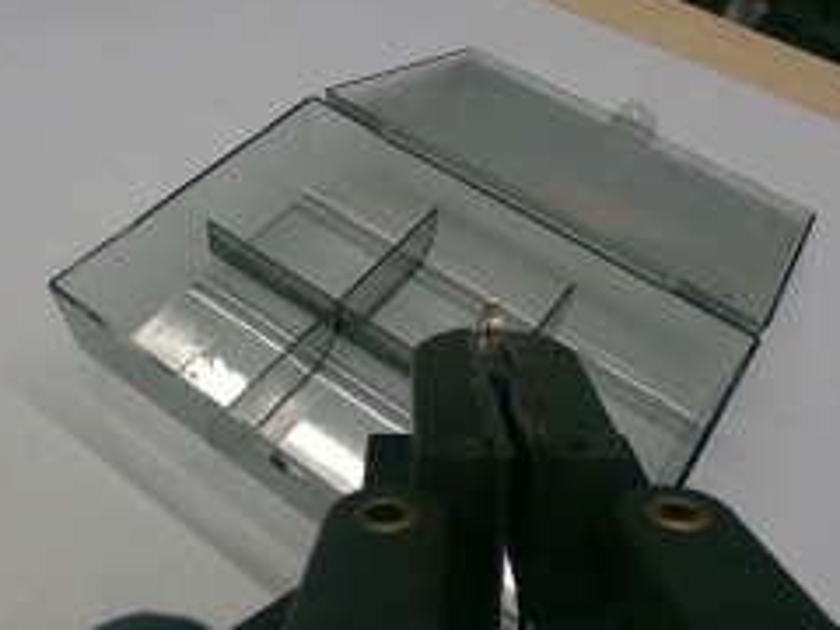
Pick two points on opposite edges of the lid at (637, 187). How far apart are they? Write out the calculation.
Physical size ≈ 19.3 cm
Endpoints: (413, 65), (788, 270)
Size in pixels = √((788 - 413)² + (270 - 65)²) = 427 px
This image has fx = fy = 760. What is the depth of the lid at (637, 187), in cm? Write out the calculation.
Depth = focal length · physical size / size in pixels = 760 · 19.3 / 427 = 34.4 cm
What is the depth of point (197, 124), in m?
0.338
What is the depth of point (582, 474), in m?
0.076
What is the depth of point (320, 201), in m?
0.314
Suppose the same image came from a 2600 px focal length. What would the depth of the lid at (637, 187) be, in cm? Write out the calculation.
Depth = focal length · physical size / size in pixels = 2600 · 19.3 / 427 = 117.5 cm
